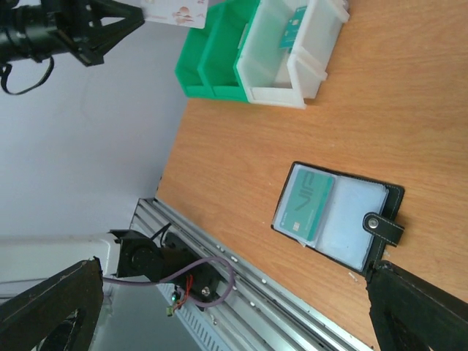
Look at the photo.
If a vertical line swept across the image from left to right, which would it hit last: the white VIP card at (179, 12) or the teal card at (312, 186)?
The teal card
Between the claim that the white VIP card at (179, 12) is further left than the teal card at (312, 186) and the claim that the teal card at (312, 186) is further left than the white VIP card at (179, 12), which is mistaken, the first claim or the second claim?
The second claim
